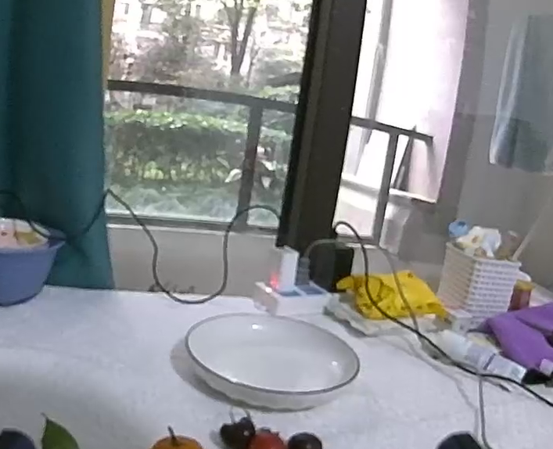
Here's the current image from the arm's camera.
pixel (149, 41) distance from lens	0.71 metres
dist pixel (149, 41) to pixel (73, 223)	0.33 metres
depth of pixel (181, 40)	0.73 metres
which nearer pixel (73, 223) or pixel (494, 299)	Pixel (73, 223)
depth of pixel (134, 62)	0.72 metres
